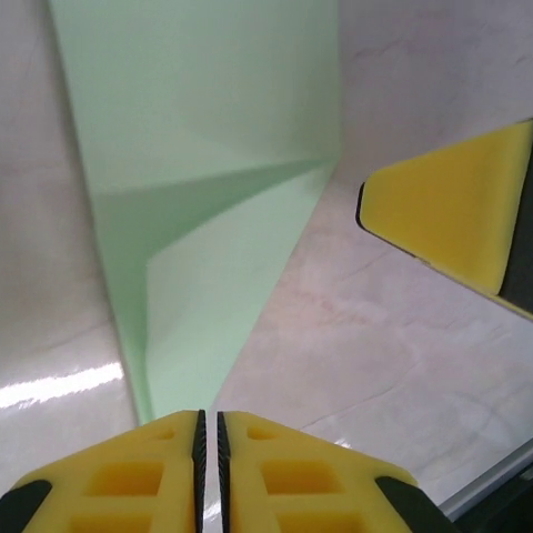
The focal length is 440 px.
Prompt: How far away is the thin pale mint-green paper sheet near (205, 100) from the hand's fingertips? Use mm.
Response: 99

